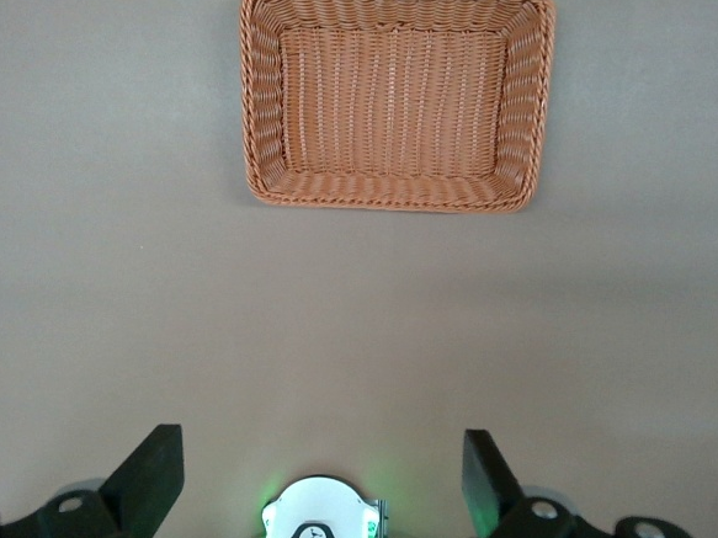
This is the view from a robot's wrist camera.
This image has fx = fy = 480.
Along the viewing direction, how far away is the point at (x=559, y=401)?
The depth is 71.0 cm.
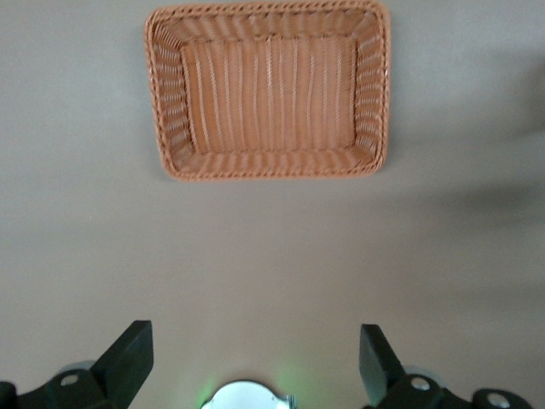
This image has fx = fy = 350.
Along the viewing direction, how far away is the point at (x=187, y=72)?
The depth is 56.4 cm.
